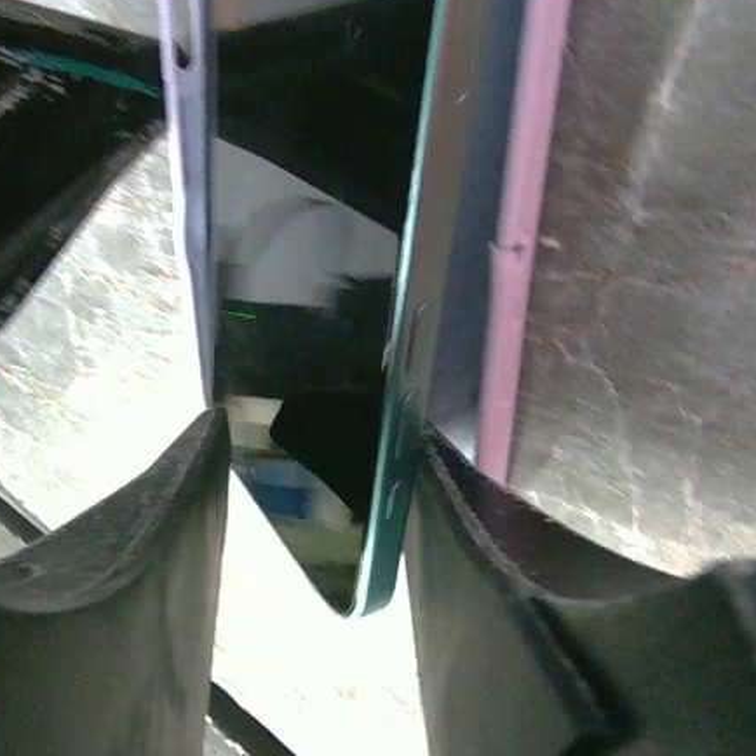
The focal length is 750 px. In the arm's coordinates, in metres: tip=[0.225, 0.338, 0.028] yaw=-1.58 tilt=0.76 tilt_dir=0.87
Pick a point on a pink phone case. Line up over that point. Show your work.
Pink phone case: at (502, 342)
Spot straight below the gripper: (312, 428)
Offset right in the image ≈ 0.032 m
Offset up in the image ≈ 0.021 m
Image right, in the arm's axes = (cos(yaw), sin(yaw)) = (cos(-1.58), sin(-1.58)) = (-0.009, -1.000)
Image up, in the arm's axes = (-sin(yaw), cos(yaw)) = (1.000, -0.009)
Move = offset right · image right + offset up · image up = 0.032 · (-0.009, -1.000) + 0.021 · (1.000, -0.009) = (0.021, -0.032) m
Goal = tip + move = (0.225, 0.338) + (0.021, -0.032) = (0.246, 0.306) m
Distance to move = √(0.021² + (-0.032)²) = 0.038 m
Already lined up (within 0.02 m)? 0.038 ≥ 0.02, so no
